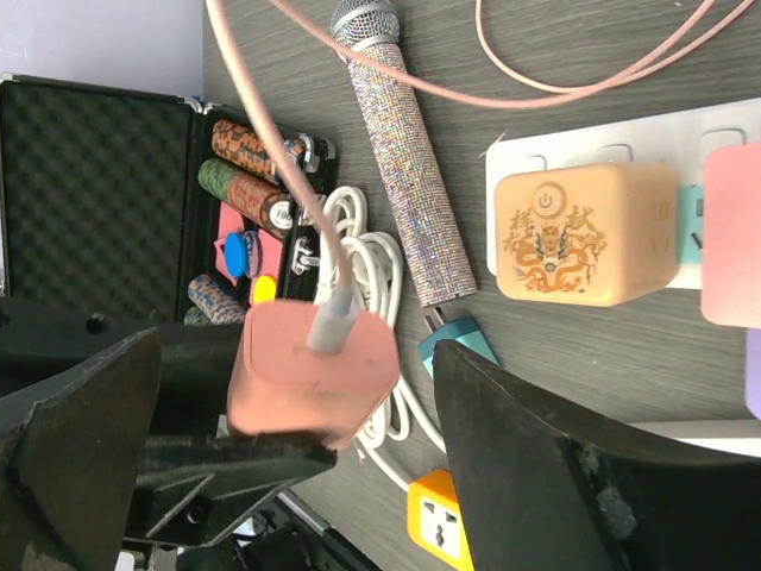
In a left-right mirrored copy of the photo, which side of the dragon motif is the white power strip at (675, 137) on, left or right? left
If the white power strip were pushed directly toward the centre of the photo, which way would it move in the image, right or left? left
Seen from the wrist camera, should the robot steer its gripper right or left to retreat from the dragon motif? left
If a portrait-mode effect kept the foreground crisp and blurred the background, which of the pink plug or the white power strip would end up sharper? the pink plug
